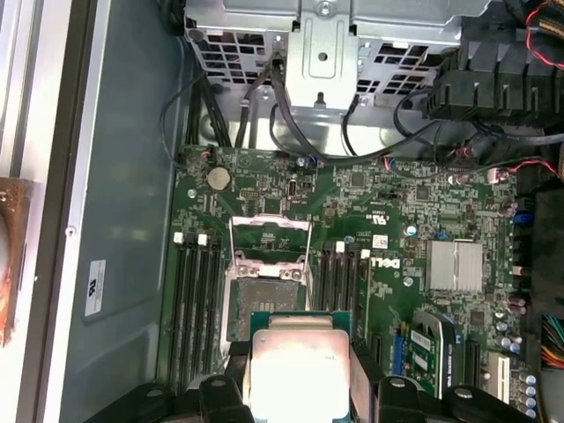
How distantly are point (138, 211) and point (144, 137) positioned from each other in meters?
0.052

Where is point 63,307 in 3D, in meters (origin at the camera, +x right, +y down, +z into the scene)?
(-0.098, 0.041, 0.156)

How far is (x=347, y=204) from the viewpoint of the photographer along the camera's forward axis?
1.016 ft

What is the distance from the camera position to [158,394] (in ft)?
0.333

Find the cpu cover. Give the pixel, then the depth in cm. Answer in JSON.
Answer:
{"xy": [269, 234], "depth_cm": 30.7}

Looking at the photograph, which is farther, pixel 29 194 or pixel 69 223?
pixel 29 194

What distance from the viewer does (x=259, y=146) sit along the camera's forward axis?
1.079 ft

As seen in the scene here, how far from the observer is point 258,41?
10.09 inches

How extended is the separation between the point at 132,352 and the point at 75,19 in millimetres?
215

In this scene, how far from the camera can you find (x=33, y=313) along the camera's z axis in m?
0.155

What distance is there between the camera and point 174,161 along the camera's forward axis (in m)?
0.291

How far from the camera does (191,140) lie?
329 millimetres

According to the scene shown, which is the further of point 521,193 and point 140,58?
point 521,193

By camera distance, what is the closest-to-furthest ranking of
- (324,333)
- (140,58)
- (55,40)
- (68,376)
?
(324,333) < (68,376) < (140,58) < (55,40)

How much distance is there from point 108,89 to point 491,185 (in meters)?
0.309

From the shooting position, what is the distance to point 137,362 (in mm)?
267

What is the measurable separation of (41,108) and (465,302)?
1.435ft

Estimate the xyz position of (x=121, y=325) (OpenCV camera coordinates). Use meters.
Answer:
(-0.105, 0.073, 0.231)
